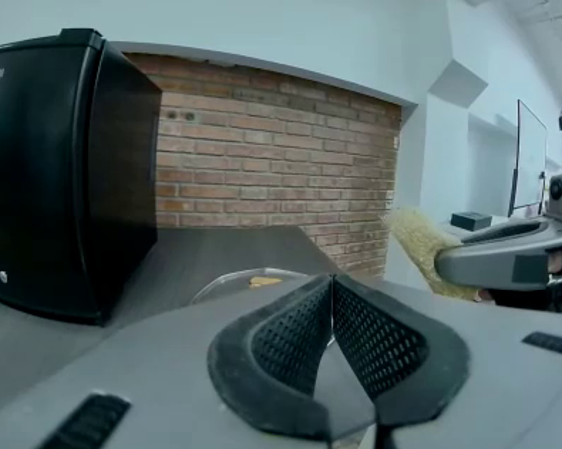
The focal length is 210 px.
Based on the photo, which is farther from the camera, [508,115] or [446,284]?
[508,115]

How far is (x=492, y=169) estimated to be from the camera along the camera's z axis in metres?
1.174

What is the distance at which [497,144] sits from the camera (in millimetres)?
1115

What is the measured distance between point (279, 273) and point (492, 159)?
1859mm

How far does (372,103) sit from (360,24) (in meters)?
0.407

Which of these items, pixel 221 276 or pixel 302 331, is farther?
pixel 221 276

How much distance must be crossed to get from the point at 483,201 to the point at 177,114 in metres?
2.074

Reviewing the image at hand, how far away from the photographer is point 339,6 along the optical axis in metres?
0.603

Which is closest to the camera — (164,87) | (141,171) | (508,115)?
(141,171)

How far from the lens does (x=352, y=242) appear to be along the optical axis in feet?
3.718

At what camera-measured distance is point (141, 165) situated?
20.38 inches

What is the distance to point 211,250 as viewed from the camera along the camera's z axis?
0.722 metres

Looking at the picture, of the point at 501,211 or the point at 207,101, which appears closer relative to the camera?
the point at 207,101

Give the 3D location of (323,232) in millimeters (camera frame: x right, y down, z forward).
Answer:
(209, 43, 1068)

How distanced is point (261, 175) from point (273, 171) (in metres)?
0.059

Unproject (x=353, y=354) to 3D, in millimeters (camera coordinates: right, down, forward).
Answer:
(29, 60, 91)

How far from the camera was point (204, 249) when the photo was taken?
2.387ft

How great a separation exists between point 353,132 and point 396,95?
291mm

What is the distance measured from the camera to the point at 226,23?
56.4 cm

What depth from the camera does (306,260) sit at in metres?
0.685

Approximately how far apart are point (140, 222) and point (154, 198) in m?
0.120

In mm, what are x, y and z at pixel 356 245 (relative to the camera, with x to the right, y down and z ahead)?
(406, 125, 1147)

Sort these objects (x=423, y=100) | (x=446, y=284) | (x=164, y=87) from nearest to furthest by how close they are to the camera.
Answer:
(x=446, y=284) < (x=164, y=87) < (x=423, y=100)
